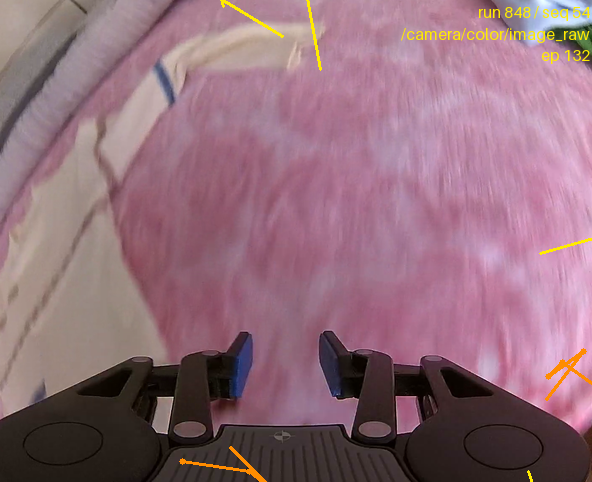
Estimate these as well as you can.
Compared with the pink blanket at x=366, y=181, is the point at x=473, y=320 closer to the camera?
yep
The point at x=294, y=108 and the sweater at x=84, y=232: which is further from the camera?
the sweater at x=84, y=232
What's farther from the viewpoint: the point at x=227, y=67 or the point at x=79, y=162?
the point at x=79, y=162
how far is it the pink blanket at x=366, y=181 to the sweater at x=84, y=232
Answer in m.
0.318 m
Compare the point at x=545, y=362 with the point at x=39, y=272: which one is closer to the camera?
the point at x=545, y=362
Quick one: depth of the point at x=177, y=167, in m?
0.300 m
